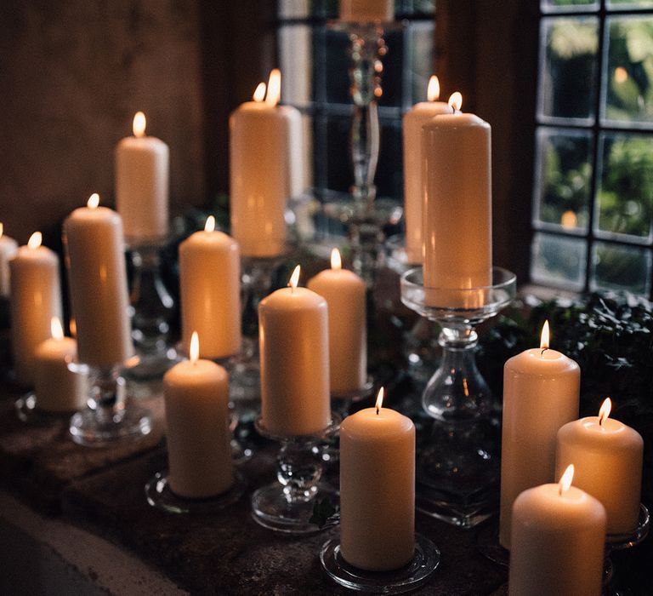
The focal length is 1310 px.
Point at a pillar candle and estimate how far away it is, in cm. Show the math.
Location: (533, 421)
Endpoints: (504, 545), (547, 322)
Span in pixels = √((547 − 504)² + (545 − 322)²) = 227 px
Physical span ≈ 20.9 cm
Depth = focal length × physical span / span in pixels = 1310 × 20.9 / 227 = 120.6 cm
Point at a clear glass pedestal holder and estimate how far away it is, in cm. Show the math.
Location: (457, 405)
Endpoints: (457, 290), (457, 525)
Span in pixels = 525 − 290 = 235 px
Physical span ≈ 23.9 cm
Depth = focal length × physical span / span in pixels = 1310 × 23.9 / 235 = 133.2 cm
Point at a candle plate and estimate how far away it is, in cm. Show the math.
Location: (382, 577)
Endpoints: (325, 570), (437, 566)
Span in pixels = √((437 − 325)² + (570 − 566)²) = 112 px
Physical span ≈ 10.5 cm
Depth = focal length × physical span / span in pixels = 1310 × 10.5 / 112 = 122.8 cm
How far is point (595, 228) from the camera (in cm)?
168.4
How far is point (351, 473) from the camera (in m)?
1.205
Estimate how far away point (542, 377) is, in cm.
119.6
